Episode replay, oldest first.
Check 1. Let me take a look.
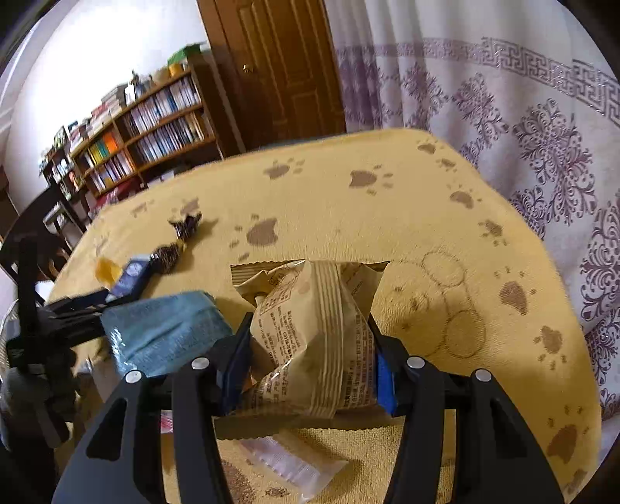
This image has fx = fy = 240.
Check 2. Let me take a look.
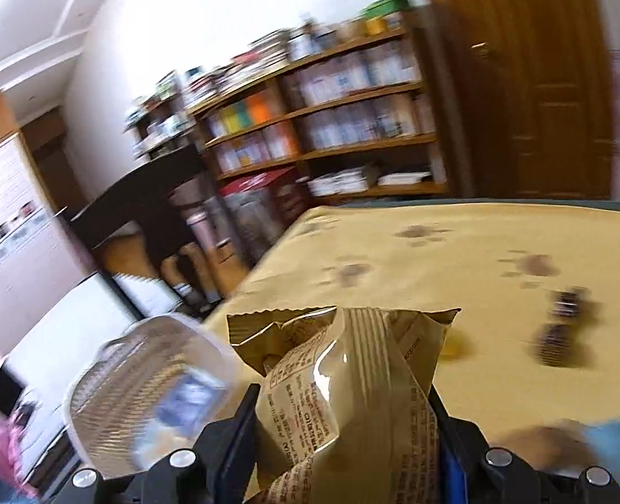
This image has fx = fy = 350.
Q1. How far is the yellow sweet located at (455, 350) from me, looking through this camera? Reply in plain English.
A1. The scene depth at the yellow sweet located at (455, 350) is 279 mm.

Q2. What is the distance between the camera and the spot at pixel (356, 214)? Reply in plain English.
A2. From the look of it, the spot at pixel (356, 214) is 550 mm from the camera.

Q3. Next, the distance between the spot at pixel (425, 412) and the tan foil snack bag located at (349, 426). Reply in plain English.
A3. The Euclidean distance from the spot at pixel (425, 412) to the tan foil snack bag located at (349, 426) measures 22 mm.

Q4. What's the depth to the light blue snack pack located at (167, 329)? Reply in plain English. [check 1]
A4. Measured from the camera, the light blue snack pack located at (167, 329) is 126 mm away.

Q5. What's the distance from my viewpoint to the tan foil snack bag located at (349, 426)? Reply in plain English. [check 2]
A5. The tan foil snack bag located at (349, 426) lies at roughly 76 mm from the camera.

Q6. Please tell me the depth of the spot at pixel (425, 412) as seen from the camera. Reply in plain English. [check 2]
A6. The spot at pixel (425, 412) lies at roughly 82 mm from the camera.

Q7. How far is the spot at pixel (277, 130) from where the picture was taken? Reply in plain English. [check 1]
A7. Looking through the camera, the spot at pixel (277, 130) is about 1523 mm away.

